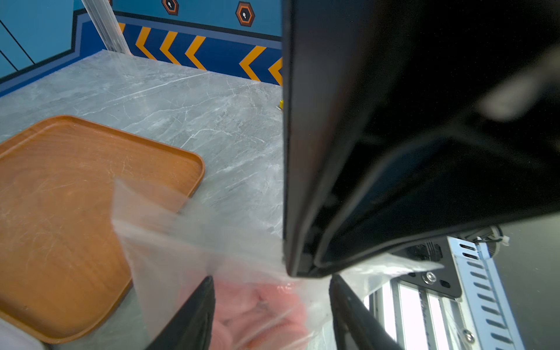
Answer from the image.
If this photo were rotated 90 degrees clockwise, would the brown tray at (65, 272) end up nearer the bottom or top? top
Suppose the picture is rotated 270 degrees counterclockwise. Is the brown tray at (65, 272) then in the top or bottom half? top
